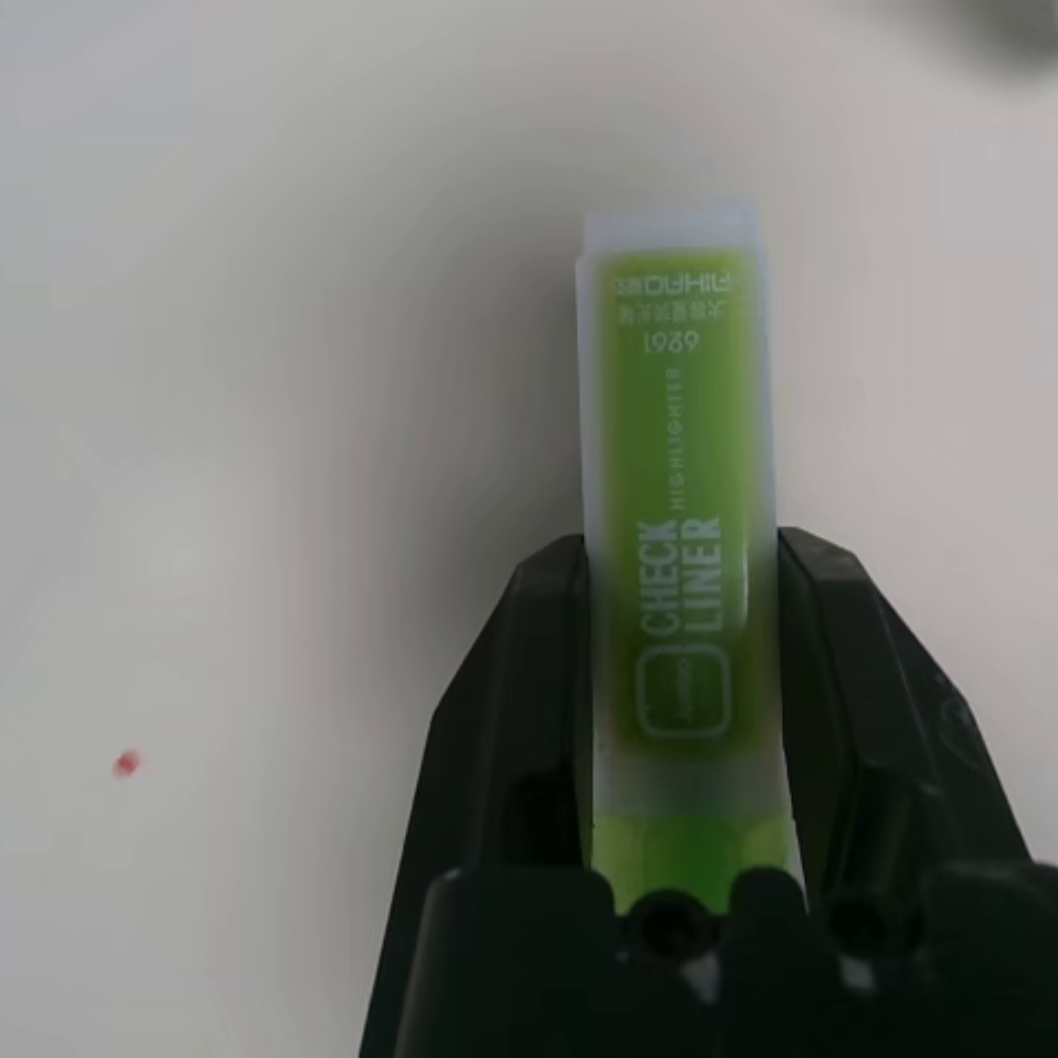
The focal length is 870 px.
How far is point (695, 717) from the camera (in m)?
0.108
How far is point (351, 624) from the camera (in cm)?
15.9
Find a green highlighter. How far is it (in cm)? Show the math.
Position in the image: (671, 285)
Edges: (591, 562), (773, 557)
Span in pixels = sqrt((773 - 591)^2 + (562 - 557)^2) = 182 px
Actual span: about 2.3 cm
Distance = focal length * actual span / span in pixels = 870 * 2.3 / 182 = 11.0 cm
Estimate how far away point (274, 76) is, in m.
0.156
